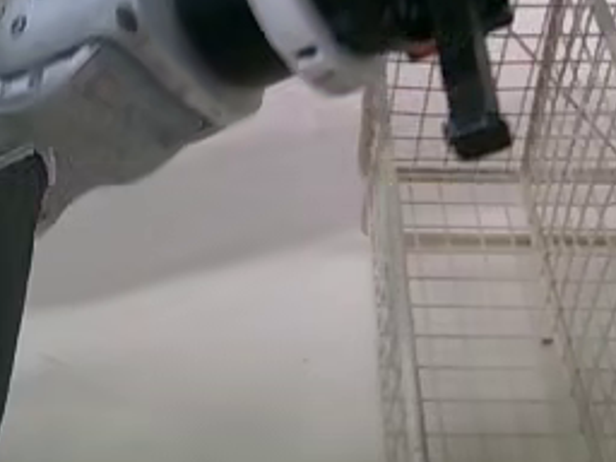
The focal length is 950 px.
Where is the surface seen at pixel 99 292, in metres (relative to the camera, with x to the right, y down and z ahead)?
(-0.080, 0.023, 0.362)

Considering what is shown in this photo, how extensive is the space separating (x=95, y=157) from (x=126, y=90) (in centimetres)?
2.5

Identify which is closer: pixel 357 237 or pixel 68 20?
pixel 68 20

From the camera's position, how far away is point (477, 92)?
18.4 cm

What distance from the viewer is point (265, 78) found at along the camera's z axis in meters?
0.229

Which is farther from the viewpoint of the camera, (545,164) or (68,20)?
(545,164)

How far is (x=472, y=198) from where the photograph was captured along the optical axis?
38.7 cm

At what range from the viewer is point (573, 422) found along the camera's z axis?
1.041 feet

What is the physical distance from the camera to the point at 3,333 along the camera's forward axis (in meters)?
0.089

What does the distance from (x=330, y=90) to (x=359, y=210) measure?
0.586 feet

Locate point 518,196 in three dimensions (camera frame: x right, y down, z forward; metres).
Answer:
(0.087, -0.015, 0.387)

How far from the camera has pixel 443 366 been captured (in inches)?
13.15

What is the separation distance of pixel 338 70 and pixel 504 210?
0.193 m

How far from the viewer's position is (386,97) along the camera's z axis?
311 mm

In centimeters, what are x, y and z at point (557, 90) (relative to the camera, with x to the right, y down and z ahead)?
(9.7, -5.6, 36.3)

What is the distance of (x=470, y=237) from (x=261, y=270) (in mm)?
84

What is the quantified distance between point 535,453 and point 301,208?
5.46 inches

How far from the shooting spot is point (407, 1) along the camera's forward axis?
0.650ft

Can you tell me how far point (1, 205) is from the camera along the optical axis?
0.293 feet
